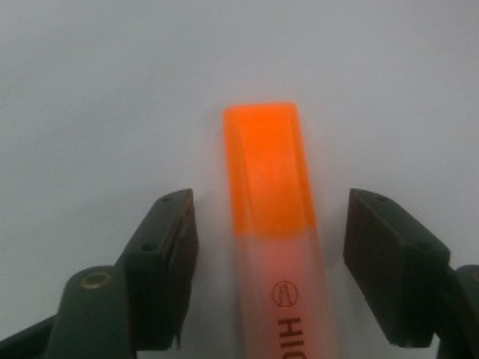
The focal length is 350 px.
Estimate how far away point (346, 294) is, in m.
0.108
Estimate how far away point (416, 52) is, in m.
0.128
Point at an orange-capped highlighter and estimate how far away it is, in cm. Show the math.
Location: (286, 312)
Endpoints: (240, 254), (317, 243)
Size in the image = √((317 - 240)² + (254 - 243)²) = 78 px
Physical size ≈ 2.2 cm
Distance = focal length × physical size / size in the image = 350 × 2.2 / 78 = 9.9 cm
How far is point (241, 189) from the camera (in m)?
0.100
